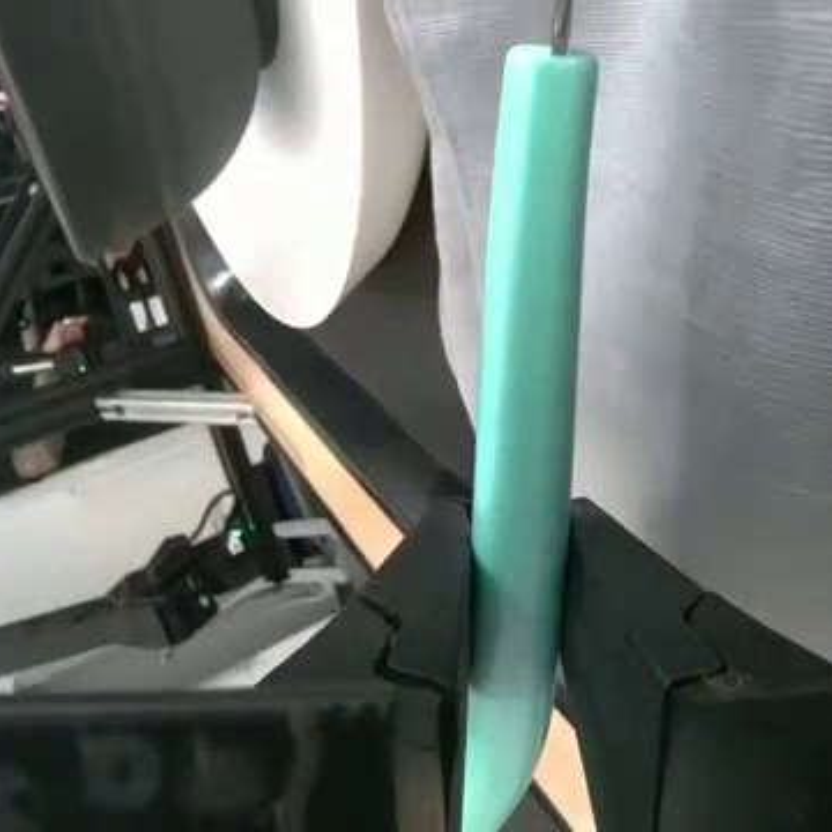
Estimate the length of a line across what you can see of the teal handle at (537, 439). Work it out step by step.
Physical size ≈ 1.1 cm
Edges: (477, 436), (571, 442)
Size in pixels = √((571 − 477)² + (442 − 436)²) = 94 px
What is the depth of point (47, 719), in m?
0.04
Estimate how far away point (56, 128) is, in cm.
17.2
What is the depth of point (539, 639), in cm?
8.9
